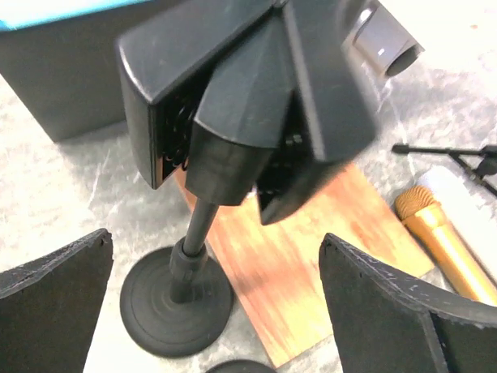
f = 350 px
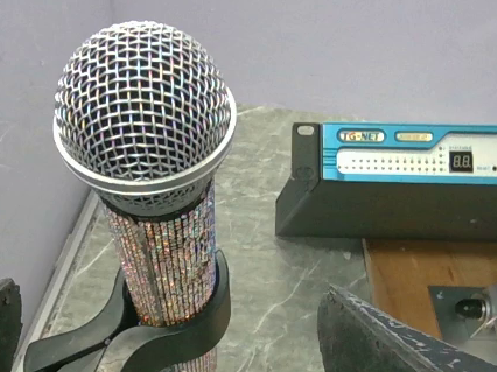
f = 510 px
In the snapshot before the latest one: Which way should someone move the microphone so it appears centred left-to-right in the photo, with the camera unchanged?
left
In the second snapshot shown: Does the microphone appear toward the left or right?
left
